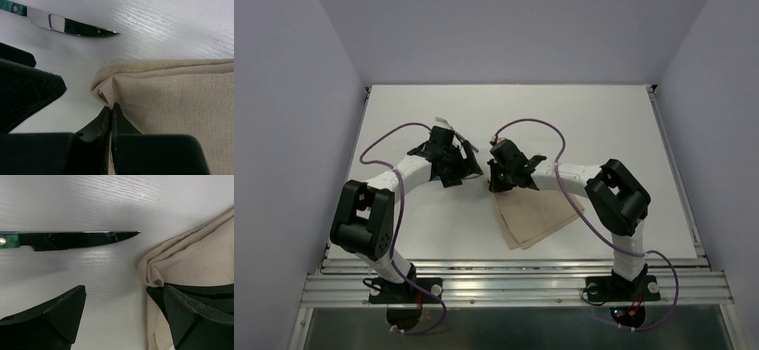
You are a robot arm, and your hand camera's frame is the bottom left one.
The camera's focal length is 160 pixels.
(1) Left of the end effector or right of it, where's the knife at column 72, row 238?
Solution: left
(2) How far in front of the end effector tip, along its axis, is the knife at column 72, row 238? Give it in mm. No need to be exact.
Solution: 40 millimeters
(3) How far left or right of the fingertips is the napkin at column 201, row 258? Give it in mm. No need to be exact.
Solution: right: 126 millimeters
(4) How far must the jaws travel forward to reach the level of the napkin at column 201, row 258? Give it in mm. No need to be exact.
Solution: 100 millimeters
